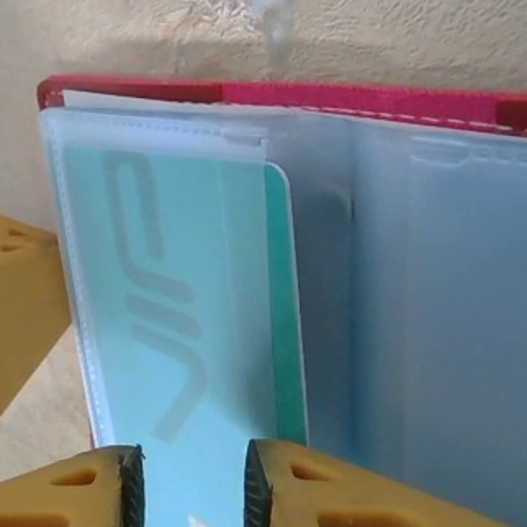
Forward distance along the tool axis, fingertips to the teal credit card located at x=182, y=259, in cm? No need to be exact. 2 cm
